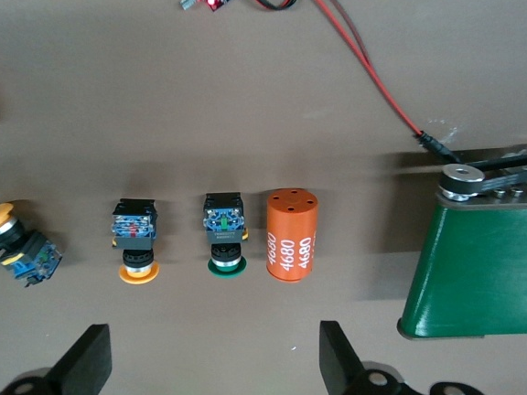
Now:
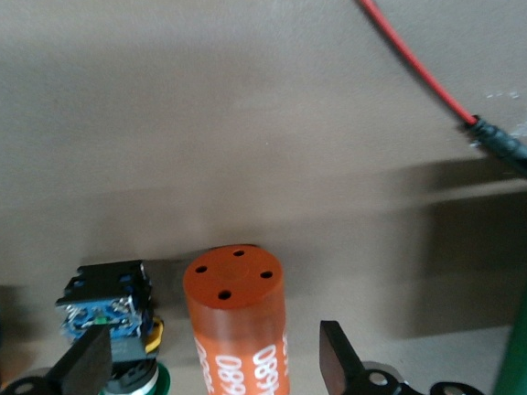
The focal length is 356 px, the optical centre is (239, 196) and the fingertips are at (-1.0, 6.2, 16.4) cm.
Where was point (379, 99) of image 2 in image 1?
[374, 118]
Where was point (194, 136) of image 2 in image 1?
[280, 130]
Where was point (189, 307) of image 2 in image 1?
[268, 217]
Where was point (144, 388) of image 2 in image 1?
[235, 261]
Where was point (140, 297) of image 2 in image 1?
[242, 210]
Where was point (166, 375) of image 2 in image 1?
[243, 259]
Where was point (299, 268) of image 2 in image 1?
[324, 204]
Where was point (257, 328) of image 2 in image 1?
[305, 226]
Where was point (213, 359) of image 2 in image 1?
[279, 242]
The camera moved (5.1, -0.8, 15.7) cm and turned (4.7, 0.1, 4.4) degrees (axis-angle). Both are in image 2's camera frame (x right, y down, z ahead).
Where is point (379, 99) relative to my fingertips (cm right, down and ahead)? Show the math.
Match in image 1: (374, 118)
Lens distortion: small
Corrected for the turn = (374, 118) rotated by (-4.7, -0.1, -4.4) degrees = (366, 138)
Shift in y = 138 - 99 = 39 px
Pixels from centre = 138 - 196 = -58 px
Depth = (focal length · move down - pixels from centre · move ahead) / shift = (356 · (-0.8) - (-58) · 15.7) / 39 = (-284.8 - (-910.6)) / 39 = 625.8 / 39 = 16.0 cm
Right of the camera = (x - centre x) · depth / focal length = (379 - 239) · 16.0 / 356 = 6.3 cm
Down from the camera = (y - centre y) · depth / focal length = (99 - 196) · 16.0 / 356 = -4.4 cm
Offset = (right, down, depth) - fingertips = (6.3, -4.4, 16.0) - (-1.0, 6.2, 16.4) = (7.3, -10.6, -0.4) cm
Between the fingers? no
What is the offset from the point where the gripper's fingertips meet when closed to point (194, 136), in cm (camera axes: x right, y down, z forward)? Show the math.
Match in image 1: (280, 130)
Lens distortion: small
Corrected for the turn = (280, 130) rotated by (-4.7, -0.1, -4.4) degrees = (275, 157)
Shift in x = 275 - 194 = 81 px
Pixels from centre = 275 - 239 = 36 px
Depth = (focal length · move right - pixels from centre · move ahead) / shift = (356 · 5.1 - 36 · 15.7) / 81 = (1815.6 - 565.2) / 81 = 1250.4 / 81 = 15.4 cm
Right of the camera = (x - centre x) · depth / focal length = (194 - 239) · 15.4 / 356 = -1.9 cm
Down from the camera = (y - centre y) · depth / focal length = (136 - 196) · 15.4 / 356 = -2.6 cm
Offset = (right, down, depth) - fingertips = (-1.9, -2.6, 15.4) - (-1.0, 6.2, 16.4) = (-0.9, -8.8, -1.0) cm
Between the fingers? no
